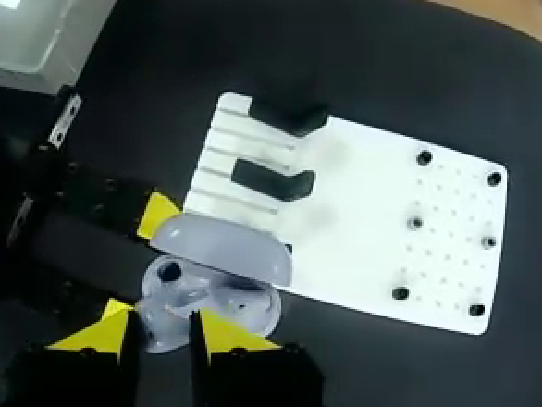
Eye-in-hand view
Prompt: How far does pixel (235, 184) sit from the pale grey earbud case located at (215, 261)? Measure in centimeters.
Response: 21.7 cm.

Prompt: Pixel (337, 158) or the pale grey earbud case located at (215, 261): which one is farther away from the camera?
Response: Pixel (337, 158).

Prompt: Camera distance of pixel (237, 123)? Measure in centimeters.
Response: 34.9 cm.

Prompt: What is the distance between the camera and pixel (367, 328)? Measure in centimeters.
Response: 31.2 cm.

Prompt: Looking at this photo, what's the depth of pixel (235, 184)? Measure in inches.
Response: 13.2 in.

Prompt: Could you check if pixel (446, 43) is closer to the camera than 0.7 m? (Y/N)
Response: Y.

